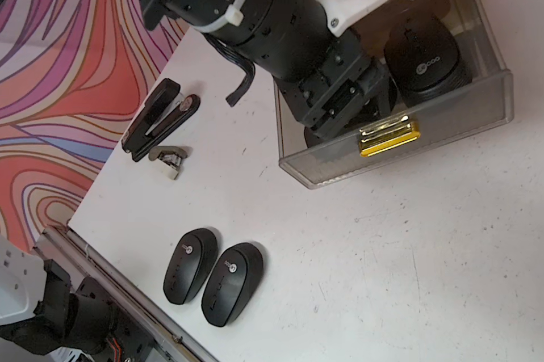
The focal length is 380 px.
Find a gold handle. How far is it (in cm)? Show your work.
Location: (393, 131)
Edges: (359, 144), (417, 124)
Apparent span = √((417 - 359)² + (144 - 124)²) = 61 px
Physical span ≈ 5.0 cm
Distance = focal length · physical span / apparent span = 380 · 5.0 / 61 = 31.1 cm
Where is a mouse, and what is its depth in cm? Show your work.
Location: (238, 271)
Edges: (211, 272), (251, 295)
Apparent span = √((251 - 211)² + (295 - 272)²) = 46 px
Physical span ≈ 5.6 cm
Distance = focal length · physical span / apparent span = 380 · 5.6 / 46 = 46.3 cm
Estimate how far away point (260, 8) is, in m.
0.23
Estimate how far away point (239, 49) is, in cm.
24.8
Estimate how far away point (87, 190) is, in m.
0.77
